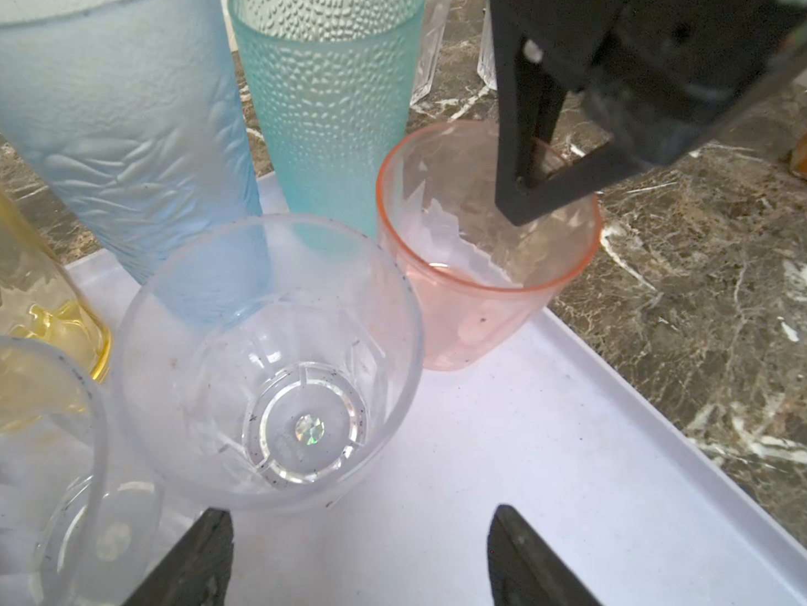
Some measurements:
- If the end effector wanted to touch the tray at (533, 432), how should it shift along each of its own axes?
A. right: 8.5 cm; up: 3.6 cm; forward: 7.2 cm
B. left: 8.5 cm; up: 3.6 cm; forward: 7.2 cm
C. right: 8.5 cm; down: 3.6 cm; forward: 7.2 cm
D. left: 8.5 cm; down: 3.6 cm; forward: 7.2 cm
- C.
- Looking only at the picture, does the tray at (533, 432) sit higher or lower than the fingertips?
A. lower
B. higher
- B.
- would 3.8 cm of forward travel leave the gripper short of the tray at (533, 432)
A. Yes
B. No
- A.
